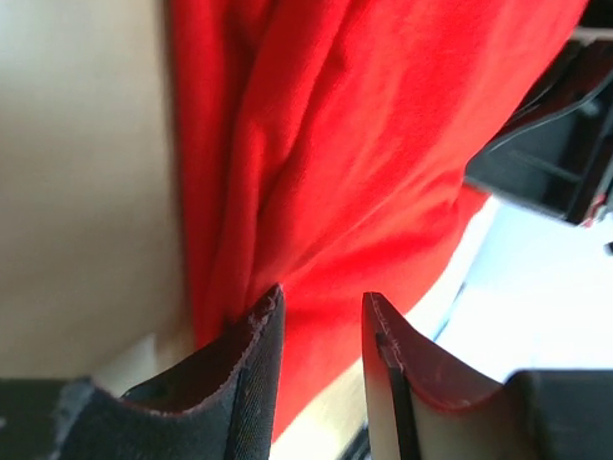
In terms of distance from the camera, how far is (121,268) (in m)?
0.10

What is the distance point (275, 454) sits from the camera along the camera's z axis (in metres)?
0.27

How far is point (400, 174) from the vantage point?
0.16 metres

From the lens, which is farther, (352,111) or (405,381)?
(352,111)

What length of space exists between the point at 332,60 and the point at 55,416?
108mm

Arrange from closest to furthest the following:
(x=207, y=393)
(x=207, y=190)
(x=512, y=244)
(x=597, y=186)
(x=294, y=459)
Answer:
(x=207, y=393), (x=207, y=190), (x=597, y=186), (x=294, y=459), (x=512, y=244)

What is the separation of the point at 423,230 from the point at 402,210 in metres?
0.03

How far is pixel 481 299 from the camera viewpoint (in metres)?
0.83

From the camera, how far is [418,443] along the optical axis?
6.0cm

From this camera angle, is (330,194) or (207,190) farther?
(330,194)

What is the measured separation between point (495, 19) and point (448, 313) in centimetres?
67.0

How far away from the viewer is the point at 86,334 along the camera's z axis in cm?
10.3

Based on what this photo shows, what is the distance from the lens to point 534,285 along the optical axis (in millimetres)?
762

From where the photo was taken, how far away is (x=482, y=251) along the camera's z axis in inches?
31.17

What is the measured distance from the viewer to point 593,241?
685mm

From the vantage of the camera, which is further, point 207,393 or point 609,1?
point 609,1

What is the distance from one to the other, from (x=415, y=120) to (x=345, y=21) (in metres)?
0.05

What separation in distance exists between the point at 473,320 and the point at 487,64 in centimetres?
76.0

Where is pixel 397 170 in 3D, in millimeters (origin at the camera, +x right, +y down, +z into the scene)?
(30, -19, 160)

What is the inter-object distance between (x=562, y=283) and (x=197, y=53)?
77.4cm

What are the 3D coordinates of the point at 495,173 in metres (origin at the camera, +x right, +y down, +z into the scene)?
(0.097, -0.029, 0.247)

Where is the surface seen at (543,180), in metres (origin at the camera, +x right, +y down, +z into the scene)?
(0.133, -0.028, 0.267)

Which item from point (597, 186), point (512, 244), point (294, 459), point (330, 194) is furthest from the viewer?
point (512, 244)
